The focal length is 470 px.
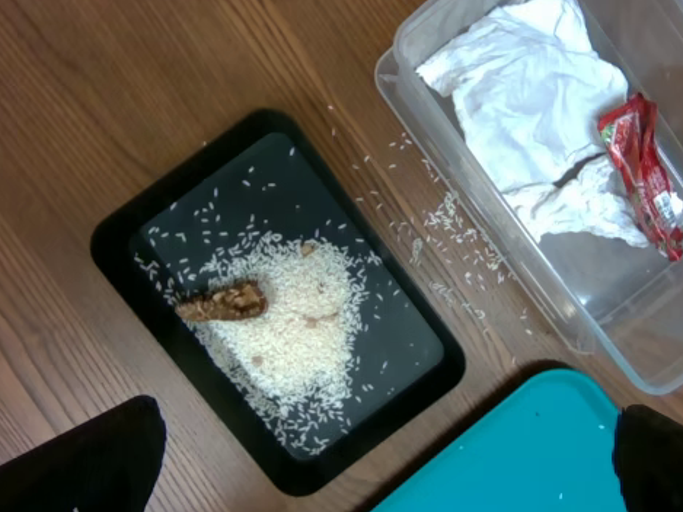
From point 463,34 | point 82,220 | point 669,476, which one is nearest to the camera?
point 669,476

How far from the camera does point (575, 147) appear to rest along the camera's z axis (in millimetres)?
380

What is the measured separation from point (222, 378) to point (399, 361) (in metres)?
0.152

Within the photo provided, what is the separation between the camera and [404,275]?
0.408m

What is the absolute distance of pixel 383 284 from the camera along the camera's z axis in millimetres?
408

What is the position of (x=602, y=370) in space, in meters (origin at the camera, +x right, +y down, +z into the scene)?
(0.239, 0.105, 0.408)

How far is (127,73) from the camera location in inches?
16.00

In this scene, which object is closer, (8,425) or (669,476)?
(669,476)

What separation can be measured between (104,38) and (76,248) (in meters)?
0.173

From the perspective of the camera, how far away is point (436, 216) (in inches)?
16.01

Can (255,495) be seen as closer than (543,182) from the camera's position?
No

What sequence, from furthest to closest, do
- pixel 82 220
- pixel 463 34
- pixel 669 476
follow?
1. pixel 82 220
2. pixel 463 34
3. pixel 669 476

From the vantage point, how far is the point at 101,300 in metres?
0.414

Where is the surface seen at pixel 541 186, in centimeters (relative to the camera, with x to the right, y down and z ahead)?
(16.9, -5.8, 38.3)

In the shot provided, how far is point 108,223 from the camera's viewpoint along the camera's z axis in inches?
16.08

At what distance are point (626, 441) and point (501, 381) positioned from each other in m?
0.346

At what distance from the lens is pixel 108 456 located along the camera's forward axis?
8.2 cm

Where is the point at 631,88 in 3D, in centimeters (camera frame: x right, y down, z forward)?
(25.5, -14.8, 38.8)

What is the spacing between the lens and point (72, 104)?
40.8 cm

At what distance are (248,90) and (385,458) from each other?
33.9cm

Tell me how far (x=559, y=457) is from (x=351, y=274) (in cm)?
25.3

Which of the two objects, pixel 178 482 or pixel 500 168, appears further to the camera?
pixel 178 482

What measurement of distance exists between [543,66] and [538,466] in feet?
1.143
